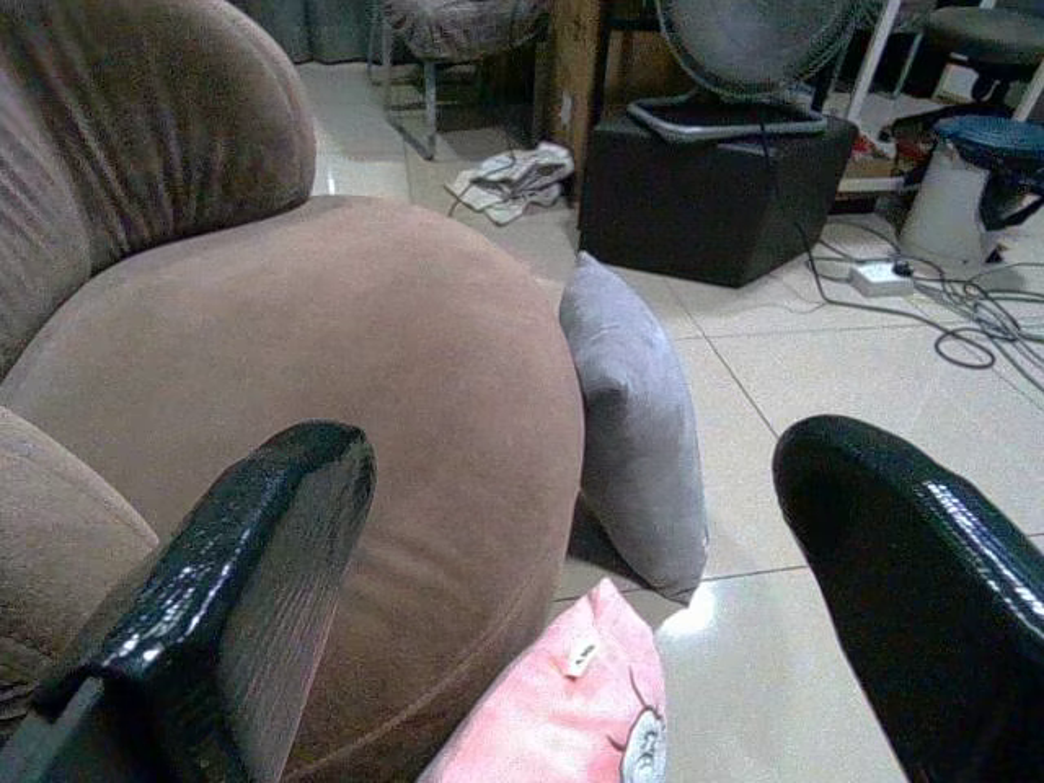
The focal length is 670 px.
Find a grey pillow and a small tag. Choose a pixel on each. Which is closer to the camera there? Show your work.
Grey pillow: at (643, 485), depth ≈ 75.5 cm
Small tag: at (581, 653), depth ≈ 43.8 cm
Compare the depths: 43.8 < 75.5
Closer: small tag
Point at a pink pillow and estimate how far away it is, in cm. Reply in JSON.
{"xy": [575, 710], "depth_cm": 41.2}
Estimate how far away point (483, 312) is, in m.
0.65
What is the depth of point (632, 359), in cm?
67.6
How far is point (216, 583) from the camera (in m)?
0.06
